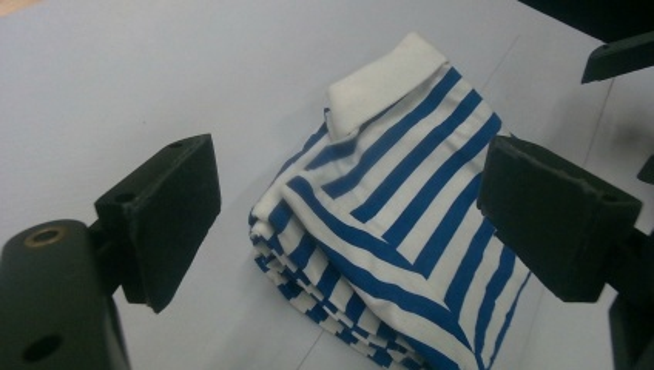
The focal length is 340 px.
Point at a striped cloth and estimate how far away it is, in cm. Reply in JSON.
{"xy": [383, 255], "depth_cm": 15.6}
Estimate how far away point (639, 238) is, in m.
0.066
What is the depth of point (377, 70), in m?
0.196
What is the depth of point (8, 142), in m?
0.188
